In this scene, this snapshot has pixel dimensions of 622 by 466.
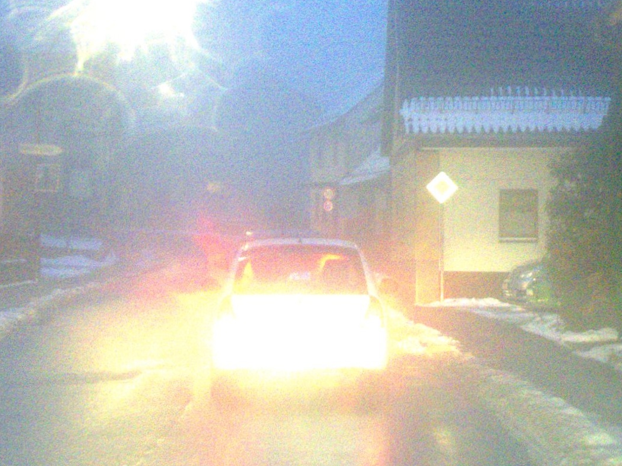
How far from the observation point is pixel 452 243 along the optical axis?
3745 centimetres

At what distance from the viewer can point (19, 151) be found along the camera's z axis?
5334 centimetres

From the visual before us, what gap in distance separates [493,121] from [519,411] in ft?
70.6

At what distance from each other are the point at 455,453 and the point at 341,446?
20.4m

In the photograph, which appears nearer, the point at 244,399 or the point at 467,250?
the point at 244,399

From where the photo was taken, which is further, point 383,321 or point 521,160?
point 521,160

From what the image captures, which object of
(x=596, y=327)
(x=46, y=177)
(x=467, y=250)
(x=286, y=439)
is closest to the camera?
(x=286, y=439)

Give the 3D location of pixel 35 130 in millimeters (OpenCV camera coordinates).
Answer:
(-7189, -2651, 53431)

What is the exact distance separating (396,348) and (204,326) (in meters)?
1.64

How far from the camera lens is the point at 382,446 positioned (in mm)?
17148

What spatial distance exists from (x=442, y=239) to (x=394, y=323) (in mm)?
20622

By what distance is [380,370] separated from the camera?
17133 mm

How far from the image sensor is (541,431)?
1494 centimetres

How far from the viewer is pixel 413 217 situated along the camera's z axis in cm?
3730

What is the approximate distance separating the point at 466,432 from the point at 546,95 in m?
6.42

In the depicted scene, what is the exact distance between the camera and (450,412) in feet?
122

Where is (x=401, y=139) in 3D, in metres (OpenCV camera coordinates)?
(1.66, -1.71, 37.34)

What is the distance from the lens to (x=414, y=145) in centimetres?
3737

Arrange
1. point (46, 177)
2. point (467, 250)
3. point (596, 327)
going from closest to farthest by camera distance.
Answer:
point (596, 327)
point (467, 250)
point (46, 177)

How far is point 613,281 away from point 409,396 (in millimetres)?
6848

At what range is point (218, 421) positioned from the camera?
17032 mm

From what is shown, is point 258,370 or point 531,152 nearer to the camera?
point 258,370

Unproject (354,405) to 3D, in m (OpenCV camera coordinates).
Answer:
(0.36, 1.44, 17.01)
